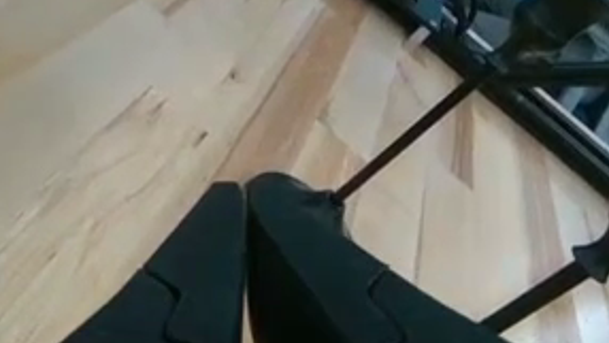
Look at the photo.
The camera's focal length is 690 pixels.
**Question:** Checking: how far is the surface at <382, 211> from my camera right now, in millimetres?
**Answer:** ~426 millimetres

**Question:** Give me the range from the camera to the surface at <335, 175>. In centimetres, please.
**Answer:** ~41.6 centimetres

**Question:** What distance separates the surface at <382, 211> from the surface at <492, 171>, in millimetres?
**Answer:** ~196 millimetres

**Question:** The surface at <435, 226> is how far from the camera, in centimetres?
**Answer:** ~45.8 centimetres

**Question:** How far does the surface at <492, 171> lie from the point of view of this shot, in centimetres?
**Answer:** ~59.0 centimetres

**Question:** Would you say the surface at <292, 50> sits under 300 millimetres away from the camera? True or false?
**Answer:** false

